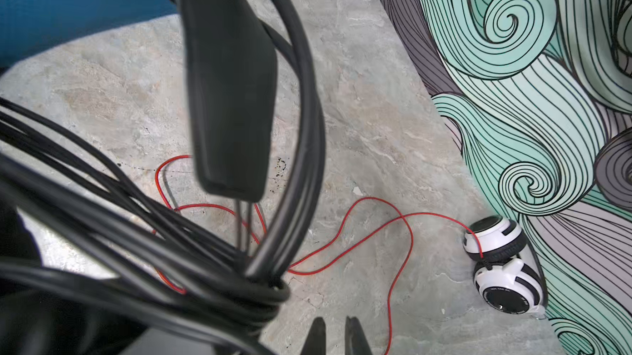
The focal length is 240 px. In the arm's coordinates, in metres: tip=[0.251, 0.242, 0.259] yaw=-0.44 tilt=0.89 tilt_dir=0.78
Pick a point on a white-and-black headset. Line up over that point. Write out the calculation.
White-and-black headset: at (507, 273)
Going straight down, the gripper lands at: (332, 329)
Offset right in the picture ≈ 0.391 m
Offset up in the picture ≈ 0.033 m
Picture right, in the arm's axes = (cos(yaw), sin(yaw)) = (cos(-0.44), sin(-0.44)) = (0.905, -0.426)
Picture up, in the arm's axes = (-sin(yaw), cos(yaw)) = (0.426, 0.905)
Move = offset right · picture right + offset up · picture up = 0.391 · (0.905, -0.426) + 0.033 · (0.426, 0.905) = (0.368, -0.137) m
Target = tip + move = (0.251, 0.242) + (0.368, -0.137) = (0.619, 0.105) m
Length of the move = √(0.368² + (-0.137)²) = 0.393 m
Already lined up (within 0.02 m)? 0.393 ≥ 0.02, so no
